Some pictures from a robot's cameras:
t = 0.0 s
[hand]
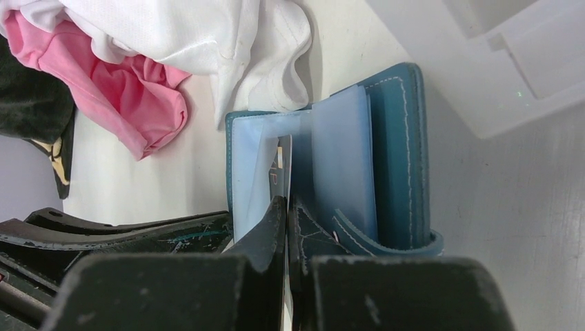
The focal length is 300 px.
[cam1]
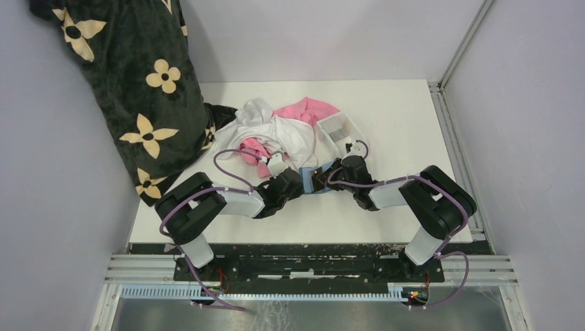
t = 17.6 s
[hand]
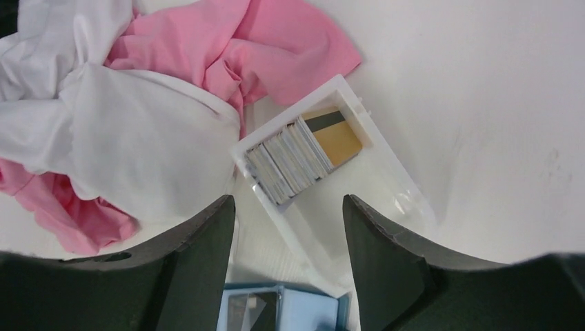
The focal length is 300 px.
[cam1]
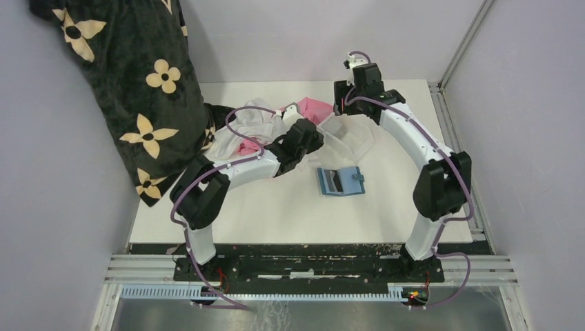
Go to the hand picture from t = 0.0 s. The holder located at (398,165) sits 10.3 centimeters from the camera.
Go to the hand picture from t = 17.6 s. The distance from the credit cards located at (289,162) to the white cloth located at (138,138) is 15.0 centimeters.
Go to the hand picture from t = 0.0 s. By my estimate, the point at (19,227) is 15.2 centimeters from the camera.
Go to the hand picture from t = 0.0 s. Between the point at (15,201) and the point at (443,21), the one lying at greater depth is the point at (15,201).
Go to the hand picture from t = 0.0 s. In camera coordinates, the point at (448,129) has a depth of 11.3 centimeters.
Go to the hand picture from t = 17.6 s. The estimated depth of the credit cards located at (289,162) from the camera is 26.1 centimeters.
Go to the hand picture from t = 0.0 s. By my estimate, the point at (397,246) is 10.3 centimeters from the camera.
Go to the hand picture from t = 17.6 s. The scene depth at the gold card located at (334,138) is 27.7 centimeters.
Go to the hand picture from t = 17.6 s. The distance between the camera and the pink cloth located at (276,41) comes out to 32.7 centimeters.
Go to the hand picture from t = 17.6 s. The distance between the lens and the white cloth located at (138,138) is 28.6 centimeters.
